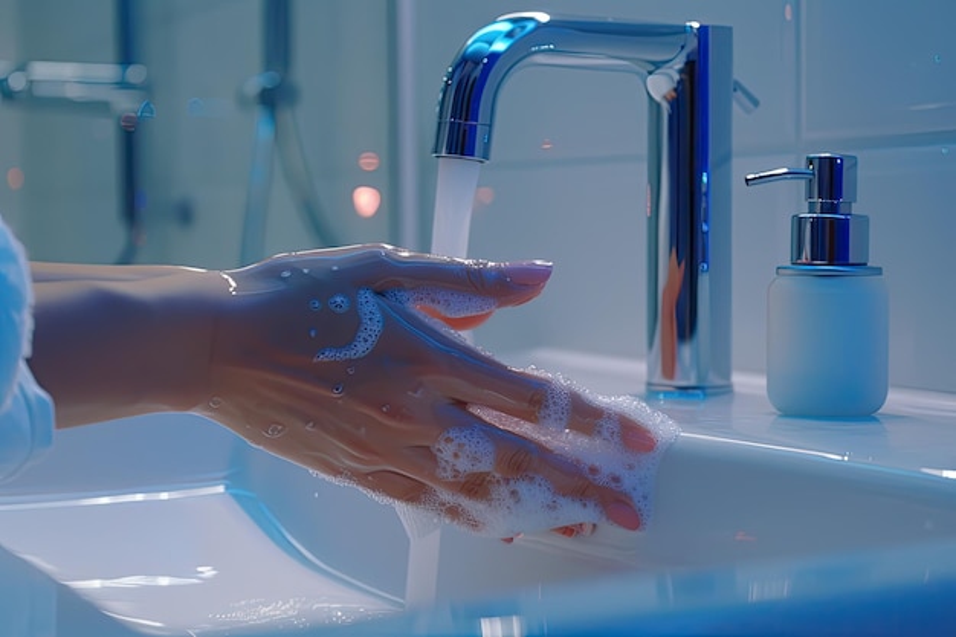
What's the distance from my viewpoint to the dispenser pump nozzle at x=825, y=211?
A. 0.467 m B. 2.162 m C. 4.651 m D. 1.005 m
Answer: D
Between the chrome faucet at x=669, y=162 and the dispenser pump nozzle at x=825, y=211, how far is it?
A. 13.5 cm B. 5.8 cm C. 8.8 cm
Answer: A
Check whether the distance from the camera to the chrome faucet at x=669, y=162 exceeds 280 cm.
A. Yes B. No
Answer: B
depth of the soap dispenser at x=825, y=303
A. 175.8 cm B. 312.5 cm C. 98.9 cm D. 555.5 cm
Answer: C
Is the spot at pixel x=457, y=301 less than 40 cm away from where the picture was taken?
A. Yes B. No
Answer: B
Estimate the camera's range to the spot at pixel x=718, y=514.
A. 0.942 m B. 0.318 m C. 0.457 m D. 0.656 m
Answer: A
